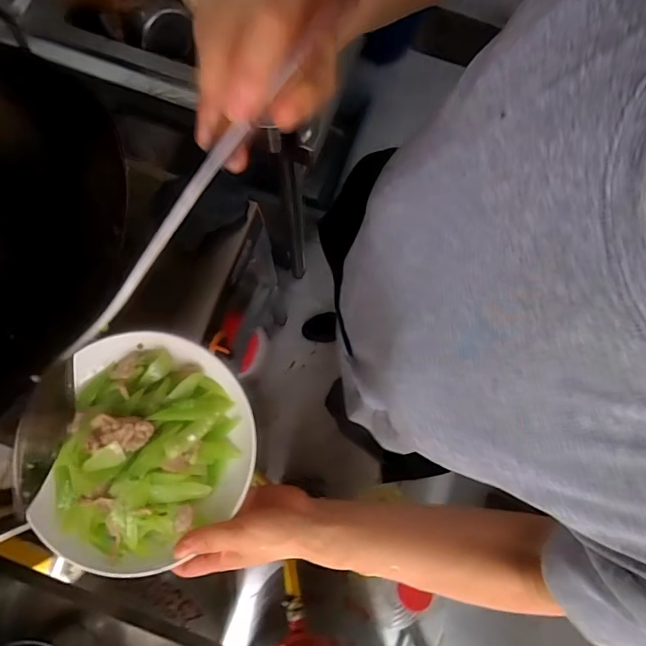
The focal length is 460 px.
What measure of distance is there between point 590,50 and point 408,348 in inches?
6.49

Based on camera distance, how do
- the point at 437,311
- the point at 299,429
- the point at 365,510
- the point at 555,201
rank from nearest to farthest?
1. the point at 555,201
2. the point at 437,311
3. the point at 365,510
4. the point at 299,429

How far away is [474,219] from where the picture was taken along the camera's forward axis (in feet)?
0.779

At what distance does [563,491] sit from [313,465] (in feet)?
4.058

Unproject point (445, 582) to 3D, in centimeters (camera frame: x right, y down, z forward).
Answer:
(9.7, 20.5, 36.7)

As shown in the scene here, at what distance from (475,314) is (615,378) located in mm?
70

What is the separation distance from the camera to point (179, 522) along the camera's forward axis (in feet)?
1.285

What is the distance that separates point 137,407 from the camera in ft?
1.325

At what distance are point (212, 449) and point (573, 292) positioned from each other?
321 mm

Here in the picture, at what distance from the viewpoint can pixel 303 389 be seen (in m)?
1.401

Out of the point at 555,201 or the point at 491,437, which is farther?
the point at 491,437

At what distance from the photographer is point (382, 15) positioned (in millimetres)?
364

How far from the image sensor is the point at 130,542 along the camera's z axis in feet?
1.265

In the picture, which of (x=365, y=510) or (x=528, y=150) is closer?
(x=528, y=150)

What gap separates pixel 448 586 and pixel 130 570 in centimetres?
25.7

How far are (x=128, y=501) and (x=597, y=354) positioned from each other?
35.3 cm

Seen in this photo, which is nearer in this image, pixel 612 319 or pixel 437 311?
pixel 612 319

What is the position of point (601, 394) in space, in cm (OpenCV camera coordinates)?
(11.3, 2.9, 18.8)

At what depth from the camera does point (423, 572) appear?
14.69 inches

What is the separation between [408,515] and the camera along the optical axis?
0.399 metres

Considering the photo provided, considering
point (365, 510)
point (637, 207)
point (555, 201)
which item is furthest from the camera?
point (365, 510)

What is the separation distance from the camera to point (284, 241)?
1.361 m

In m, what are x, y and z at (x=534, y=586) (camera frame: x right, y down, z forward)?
(0.156, 0.194, 0.342)
